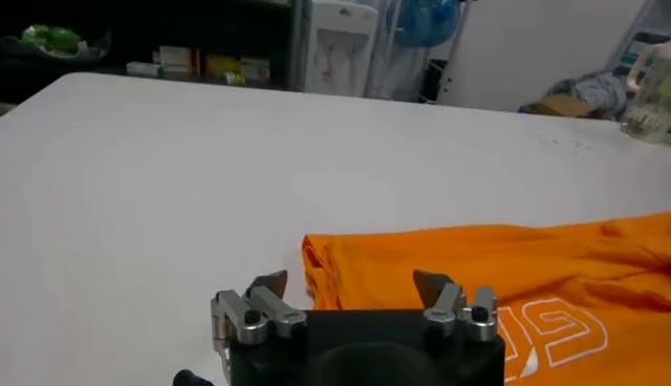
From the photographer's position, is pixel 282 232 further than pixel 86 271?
Yes

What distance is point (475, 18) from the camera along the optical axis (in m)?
1.966

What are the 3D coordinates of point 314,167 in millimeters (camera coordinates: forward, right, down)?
(426, -31, -36)

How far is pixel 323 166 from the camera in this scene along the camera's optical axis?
43.3 cm

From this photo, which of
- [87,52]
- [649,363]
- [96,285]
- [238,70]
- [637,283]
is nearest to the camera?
[96,285]

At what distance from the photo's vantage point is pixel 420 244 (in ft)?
1.037

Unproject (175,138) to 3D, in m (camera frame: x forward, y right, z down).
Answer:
(0.432, -0.205, -0.072)

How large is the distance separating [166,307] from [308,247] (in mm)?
113

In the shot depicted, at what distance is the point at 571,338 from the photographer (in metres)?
0.271

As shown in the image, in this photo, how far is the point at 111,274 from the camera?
0.818 feet

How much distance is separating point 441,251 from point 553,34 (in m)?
2.402

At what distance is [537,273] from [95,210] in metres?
0.396

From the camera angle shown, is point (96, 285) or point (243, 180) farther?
point (243, 180)

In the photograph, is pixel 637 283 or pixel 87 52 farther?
pixel 87 52

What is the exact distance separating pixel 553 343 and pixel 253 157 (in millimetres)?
353

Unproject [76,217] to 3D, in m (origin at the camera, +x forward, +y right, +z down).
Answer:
(0.291, -0.224, 0.018)

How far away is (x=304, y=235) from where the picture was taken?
0.966ft

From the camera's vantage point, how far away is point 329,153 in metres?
0.463

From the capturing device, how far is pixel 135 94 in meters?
0.524

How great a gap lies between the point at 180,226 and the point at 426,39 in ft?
5.182

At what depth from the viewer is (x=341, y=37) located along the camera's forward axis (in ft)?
4.992

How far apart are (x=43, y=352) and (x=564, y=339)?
35.8 centimetres

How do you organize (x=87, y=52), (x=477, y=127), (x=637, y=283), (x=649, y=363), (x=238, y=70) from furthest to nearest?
(x=238, y=70) → (x=87, y=52) → (x=477, y=127) → (x=637, y=283) → (x=649, y=363)
